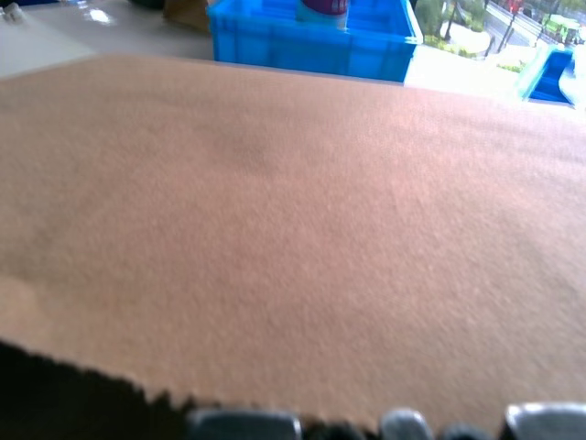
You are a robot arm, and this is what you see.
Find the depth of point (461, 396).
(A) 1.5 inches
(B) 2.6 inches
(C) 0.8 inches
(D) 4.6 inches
(D)
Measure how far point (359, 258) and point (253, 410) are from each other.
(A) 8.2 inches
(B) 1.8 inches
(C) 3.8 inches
(C)
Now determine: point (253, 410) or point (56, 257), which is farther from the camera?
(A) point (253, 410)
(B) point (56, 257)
(B)
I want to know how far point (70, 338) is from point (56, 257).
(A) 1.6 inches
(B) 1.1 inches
(A)
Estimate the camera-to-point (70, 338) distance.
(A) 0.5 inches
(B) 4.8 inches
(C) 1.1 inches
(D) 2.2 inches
(B)
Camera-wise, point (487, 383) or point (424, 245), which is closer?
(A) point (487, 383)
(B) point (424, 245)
(A)
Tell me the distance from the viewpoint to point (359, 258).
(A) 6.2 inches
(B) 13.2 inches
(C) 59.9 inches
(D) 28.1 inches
(A)
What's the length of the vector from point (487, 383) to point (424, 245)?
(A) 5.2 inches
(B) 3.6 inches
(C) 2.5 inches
(C)
